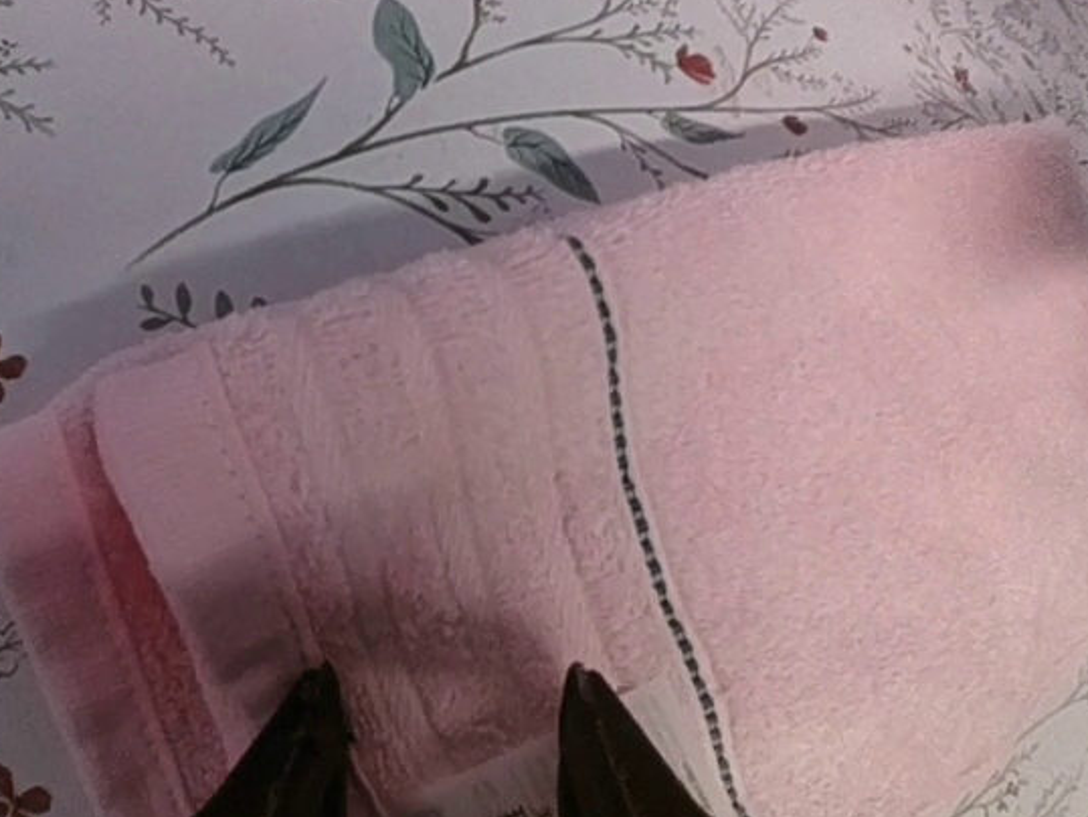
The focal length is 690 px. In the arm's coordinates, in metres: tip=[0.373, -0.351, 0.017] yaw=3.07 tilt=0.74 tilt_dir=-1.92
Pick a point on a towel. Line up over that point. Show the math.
Towel: at (749, 435)
Spot straight below the gripper: (452, 699)
Gap right in the image: about 0.053 m
Gap up in the image: about 0.040 m
Image right, in the arm's axes = (cos(yaw), sin(yaw)) = (cos(3.07), sin(3.07)) = (-0.997, 0.072)
Image up, in the arm's axes = (-sin(yaw), cos(yaw)) = (-0.072, -0.997)
Move = gap right * image right + gap up * image up = 0.053 * (-0.997, 0.072) + 0.040 * (-0.072, -0.997) = (-0.056, -0.036) m
Target = tip + move = (0.373, -0.351) + (-0.056, -0.036) = (0.317, -0.387) m
Length of the move = sqrt((-0.056)^2 + (-0.036)^2) = 0.067 m
Lined up before the move (within 0.02 m)? 0.067 >= 0.02, so no
